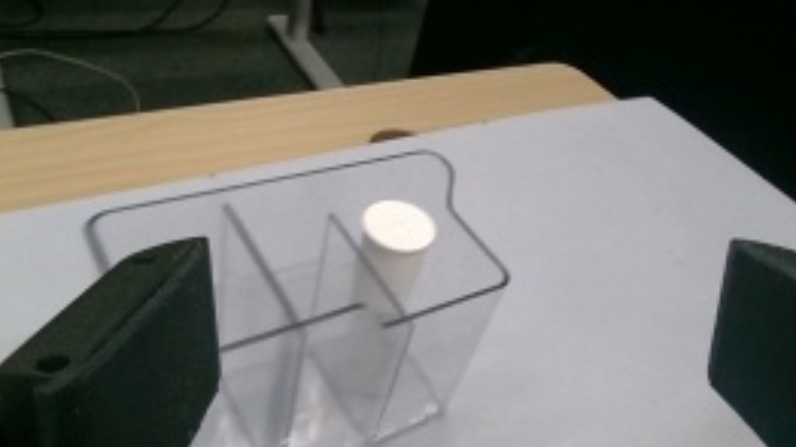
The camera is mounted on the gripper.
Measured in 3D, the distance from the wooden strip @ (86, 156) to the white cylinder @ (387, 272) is 24.9 centimetres.
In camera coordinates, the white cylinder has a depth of 23.6 centimetres.
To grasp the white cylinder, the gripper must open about 2.2 centimetres.
